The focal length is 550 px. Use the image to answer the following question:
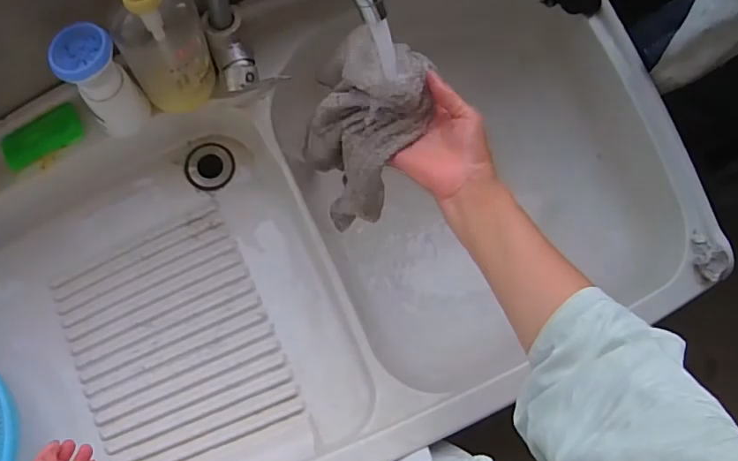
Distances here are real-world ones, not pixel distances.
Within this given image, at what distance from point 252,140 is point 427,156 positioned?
0.285 meters

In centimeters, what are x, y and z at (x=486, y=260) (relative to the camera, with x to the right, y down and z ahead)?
(9.8, 2.2, 45.1)

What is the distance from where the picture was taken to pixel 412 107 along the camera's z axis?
50.1cm

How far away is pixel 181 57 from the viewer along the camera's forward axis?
505mm

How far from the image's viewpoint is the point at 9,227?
59.1 cm

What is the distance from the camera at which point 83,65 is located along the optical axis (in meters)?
0.449

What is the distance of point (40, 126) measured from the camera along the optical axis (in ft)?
1.875

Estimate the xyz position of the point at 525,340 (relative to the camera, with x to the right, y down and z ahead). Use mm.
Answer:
(130, 82, 429)

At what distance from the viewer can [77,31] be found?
447mm

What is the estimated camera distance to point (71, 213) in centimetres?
63.9

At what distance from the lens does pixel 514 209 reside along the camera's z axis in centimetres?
45.8

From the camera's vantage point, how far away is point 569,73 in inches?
32.82

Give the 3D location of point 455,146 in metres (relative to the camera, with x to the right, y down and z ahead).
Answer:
(0.081, -0.078, 0.502)
